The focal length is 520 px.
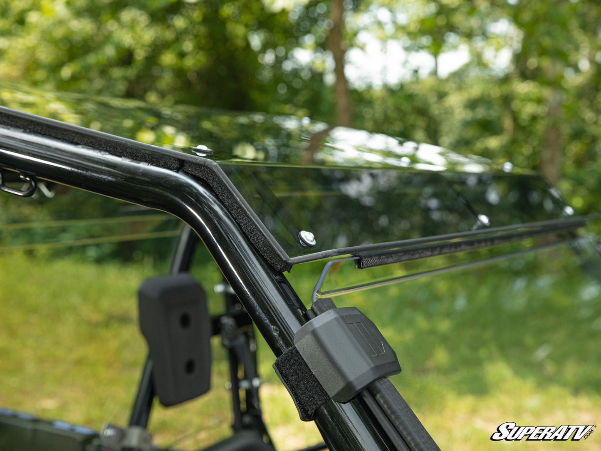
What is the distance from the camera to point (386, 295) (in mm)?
2334

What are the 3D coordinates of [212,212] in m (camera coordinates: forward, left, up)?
(0.75, 0.13, 0.02)

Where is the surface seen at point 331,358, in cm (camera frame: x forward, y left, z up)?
(63, -4, -16)

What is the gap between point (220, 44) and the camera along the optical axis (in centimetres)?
905

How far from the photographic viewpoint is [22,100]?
113 centimetres

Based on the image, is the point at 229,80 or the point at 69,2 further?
the point at 229,80

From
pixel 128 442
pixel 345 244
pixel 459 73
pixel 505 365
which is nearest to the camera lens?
pixel 345 244

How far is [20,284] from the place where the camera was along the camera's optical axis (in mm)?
6801

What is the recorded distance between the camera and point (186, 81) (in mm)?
9516

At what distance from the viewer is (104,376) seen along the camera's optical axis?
4711 millimetres

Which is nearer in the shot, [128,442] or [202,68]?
[128,442]

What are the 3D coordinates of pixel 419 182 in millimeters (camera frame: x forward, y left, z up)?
(1320, -304, 110)

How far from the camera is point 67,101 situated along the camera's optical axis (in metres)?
1.33

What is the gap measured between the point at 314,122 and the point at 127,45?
6261 mm

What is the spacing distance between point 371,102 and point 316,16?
274cm

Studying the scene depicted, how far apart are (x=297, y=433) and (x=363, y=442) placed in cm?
320

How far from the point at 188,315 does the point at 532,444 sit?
3.47ft

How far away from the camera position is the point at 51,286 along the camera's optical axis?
22.1 ft

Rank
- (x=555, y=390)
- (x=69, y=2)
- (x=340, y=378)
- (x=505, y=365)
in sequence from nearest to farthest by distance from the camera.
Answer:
(x=340, y=378)
(x=555, y=390)
(x=505, y=365)
(x=69, y=2)

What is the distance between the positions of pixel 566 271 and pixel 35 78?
29.4ft

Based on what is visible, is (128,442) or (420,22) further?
(420,22)

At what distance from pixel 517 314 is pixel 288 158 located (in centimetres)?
518

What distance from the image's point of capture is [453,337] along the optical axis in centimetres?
522
